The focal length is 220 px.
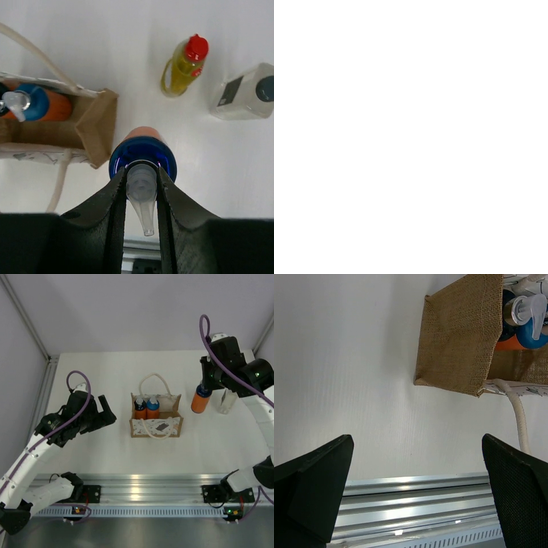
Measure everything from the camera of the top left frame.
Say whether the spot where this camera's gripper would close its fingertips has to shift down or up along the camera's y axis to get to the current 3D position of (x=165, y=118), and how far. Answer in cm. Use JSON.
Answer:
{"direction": "up", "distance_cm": 6.2}

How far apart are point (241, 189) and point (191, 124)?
184 mm

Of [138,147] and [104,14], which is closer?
[138,147]

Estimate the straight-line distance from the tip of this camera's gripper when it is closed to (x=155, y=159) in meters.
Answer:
0.03

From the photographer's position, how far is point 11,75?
326 millimetres

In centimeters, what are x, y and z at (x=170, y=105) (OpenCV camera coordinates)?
(7.3, -6.6, 47.5)

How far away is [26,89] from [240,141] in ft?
1.38

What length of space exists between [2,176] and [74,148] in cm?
16.7

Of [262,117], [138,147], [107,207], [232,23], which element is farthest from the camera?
[232,23]

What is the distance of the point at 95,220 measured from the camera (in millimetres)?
34

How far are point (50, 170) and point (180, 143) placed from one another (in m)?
0.28

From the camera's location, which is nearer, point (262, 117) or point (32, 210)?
point (262, 117)

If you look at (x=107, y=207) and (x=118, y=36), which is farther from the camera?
(x=118, y=36)

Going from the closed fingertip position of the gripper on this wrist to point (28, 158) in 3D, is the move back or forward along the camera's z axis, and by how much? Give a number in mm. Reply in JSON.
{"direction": "forward", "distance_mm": 185}

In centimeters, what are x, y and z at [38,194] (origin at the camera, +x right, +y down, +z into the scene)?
(-21.3, 12.3, 48.7)

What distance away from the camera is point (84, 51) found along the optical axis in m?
0.47

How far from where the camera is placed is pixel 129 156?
176mm

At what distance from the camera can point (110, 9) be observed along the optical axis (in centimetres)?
46.6

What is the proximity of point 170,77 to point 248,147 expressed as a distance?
0.836 feet

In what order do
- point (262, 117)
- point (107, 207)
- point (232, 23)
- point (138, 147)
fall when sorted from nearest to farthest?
point (107, 207) → point (138, 147) → point (262, 117) → point (232, 23)

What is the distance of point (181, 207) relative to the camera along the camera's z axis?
0.08 m

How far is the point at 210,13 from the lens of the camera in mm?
464

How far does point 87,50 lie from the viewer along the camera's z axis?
0.47m

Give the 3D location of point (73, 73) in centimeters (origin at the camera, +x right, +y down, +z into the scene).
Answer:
(-13.1, -13.2, 47.4)

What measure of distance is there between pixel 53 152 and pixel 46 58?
0.478 feet

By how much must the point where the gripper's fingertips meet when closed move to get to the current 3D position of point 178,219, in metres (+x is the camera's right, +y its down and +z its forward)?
(0.003, -0.009, -0.115)

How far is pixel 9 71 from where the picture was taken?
475 millimetres
